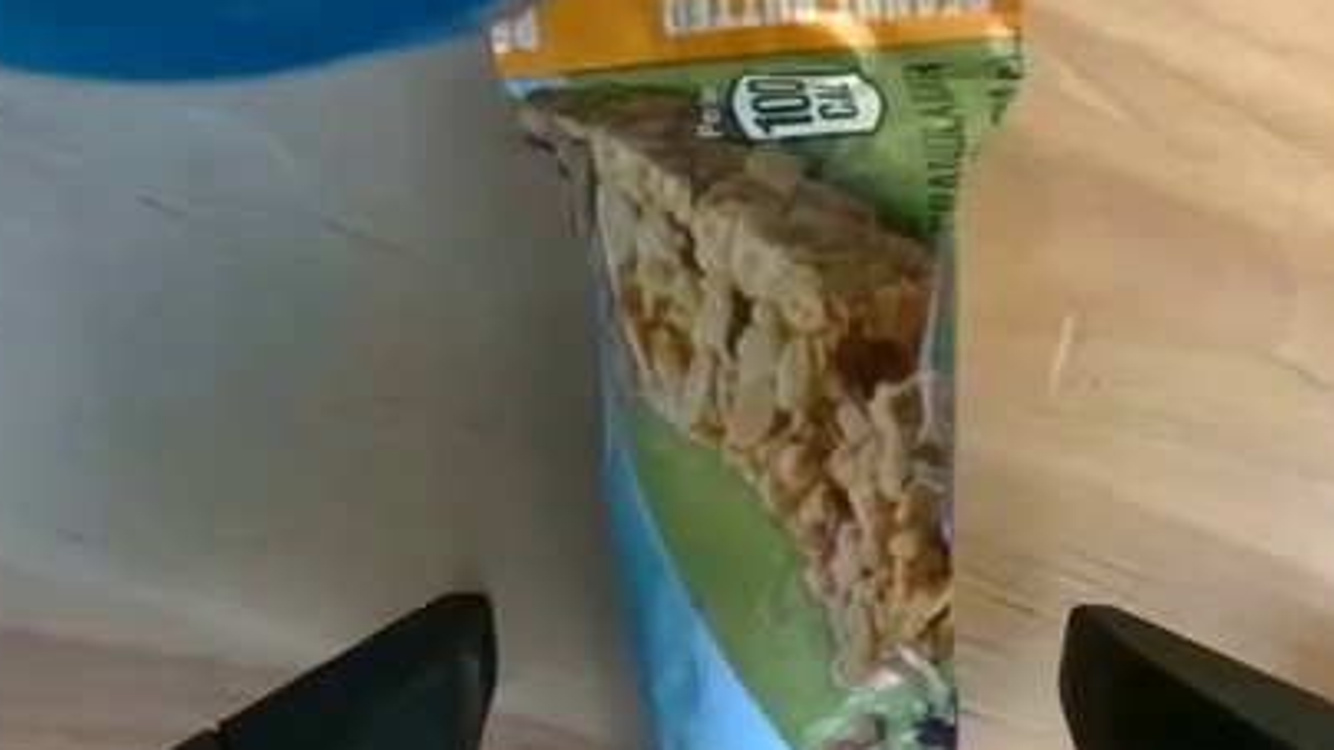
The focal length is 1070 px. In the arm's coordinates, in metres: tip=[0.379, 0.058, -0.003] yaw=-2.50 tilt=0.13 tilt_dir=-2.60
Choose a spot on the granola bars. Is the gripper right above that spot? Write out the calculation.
Granola bars: at (790, 497)
Going straight down, the gripper lands at: (796, 657)
Offset right in the image ≈ -0.006 m
Offset up in the image ≈ 0.027 m
Image right, in the arm's axes = (cos(yaw), sin(yaw)) = (cos(-2.50), sin(-2.50)) = (-0.801, -0.598)
Image up, in the arm's axes = (-sin(yaw), cos(yaw)) = (0.598, -0.801)
Move = offset right × image right + offset up × image up = -0.006 × (-0.801, -0.598) + 0.027 × (0.598, -0.801) = (0.021, -0.018) m
Target = tip + move = (0.379, 0.058) + (0.021, -0.018) = (0.400, 0.040) m
Distance to move = √(0.021² + (-0.018)²) = 0.028 m
Lined up (within 0.02 m)? 0.028 ≥ 0.02, so no
